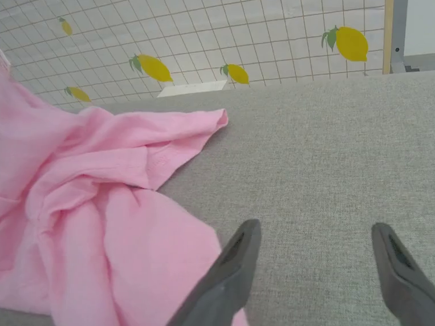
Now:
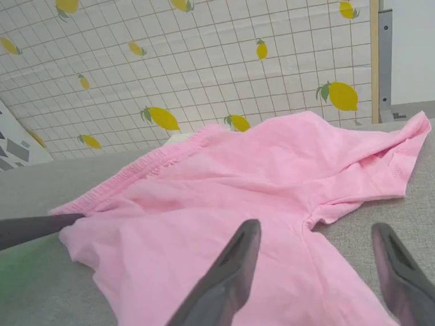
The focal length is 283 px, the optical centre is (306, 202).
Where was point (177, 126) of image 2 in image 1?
[169, 77]
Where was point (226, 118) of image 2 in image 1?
[222, 68]
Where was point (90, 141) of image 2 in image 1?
[78, 94]
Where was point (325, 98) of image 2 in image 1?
[331, 46]
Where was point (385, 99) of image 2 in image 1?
[398, 49]
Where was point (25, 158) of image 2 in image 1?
hidden
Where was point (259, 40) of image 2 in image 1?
out of view
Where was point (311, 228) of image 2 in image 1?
moved
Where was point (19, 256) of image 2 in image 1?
out of view
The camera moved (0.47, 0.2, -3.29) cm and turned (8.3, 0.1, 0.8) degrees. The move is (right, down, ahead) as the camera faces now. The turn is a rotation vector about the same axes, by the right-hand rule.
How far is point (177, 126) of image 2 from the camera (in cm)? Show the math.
Same point in image 1: (169, 77)
Lens distortion: small
Corrected for the turn = (169, 77) rotated by (-8.3, -0.1, -0.8) degrees = (174, 125)
Parallax in x = 174 - 177 = -3 px, too small to triangulate
Depth by eye ~ 95.3 cm
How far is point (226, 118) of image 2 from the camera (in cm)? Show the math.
Same point in image 1: (222, 68)
Lens distortion: small
Corrected for the turn = (222, 68) rotated by (-8.3, -0.1, -0.8) degrees = (225, 116)
Parallax in y = 116 - 118 = -2 px, too small to triangulate
Depth by eye ~ 91.6 cm
